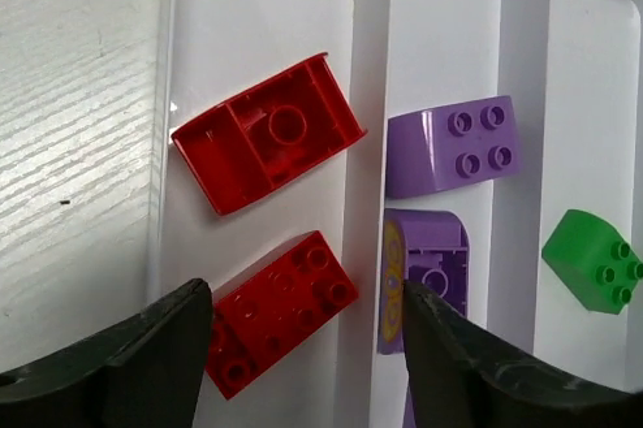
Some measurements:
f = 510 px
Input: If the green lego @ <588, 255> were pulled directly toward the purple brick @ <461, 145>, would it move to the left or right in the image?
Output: left
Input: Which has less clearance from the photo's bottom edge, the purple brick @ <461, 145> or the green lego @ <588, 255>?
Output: the green lego
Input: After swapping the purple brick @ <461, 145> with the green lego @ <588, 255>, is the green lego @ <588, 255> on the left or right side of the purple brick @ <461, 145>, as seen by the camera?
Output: left
